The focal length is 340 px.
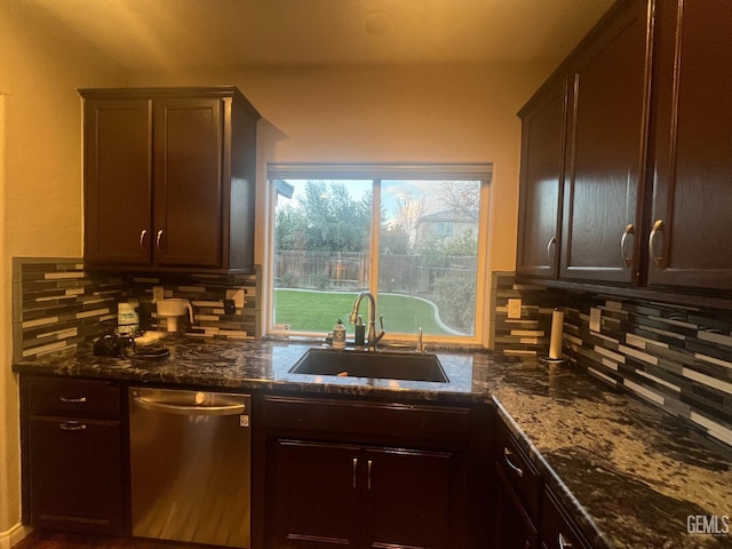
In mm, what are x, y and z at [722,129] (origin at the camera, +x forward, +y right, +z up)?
(763, 808, 328)

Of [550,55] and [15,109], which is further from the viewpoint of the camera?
[550,55]

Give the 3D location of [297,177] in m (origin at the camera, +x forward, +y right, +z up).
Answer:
(2.21, -0.45, 0.64)

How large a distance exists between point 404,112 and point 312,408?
1763mm

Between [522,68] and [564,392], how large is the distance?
183 cm

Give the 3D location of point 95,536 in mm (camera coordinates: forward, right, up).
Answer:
(1688, -1358, -1318)

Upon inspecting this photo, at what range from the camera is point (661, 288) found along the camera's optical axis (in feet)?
3.04

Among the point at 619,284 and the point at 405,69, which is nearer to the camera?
the point at 619,284

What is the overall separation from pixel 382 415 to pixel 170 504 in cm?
111

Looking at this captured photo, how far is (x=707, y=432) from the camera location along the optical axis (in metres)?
1.08

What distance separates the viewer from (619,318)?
4.98 feet

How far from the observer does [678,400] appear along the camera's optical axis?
120 cm

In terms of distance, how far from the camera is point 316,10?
63.6 inches

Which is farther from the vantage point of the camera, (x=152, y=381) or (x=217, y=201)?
(x=217, y=201)

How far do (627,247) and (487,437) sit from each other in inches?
36.1

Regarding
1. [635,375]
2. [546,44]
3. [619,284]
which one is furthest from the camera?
[546,44]

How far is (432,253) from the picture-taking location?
2203 millimetres

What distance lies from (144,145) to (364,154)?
1.24m

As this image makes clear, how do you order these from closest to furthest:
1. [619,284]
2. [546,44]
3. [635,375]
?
[619,284]
[635,375]
[546,44]

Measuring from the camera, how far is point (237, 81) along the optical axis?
2178 millimetres

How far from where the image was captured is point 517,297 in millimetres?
2045

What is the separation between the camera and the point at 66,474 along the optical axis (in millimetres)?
1632

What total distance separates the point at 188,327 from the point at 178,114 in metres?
1.30
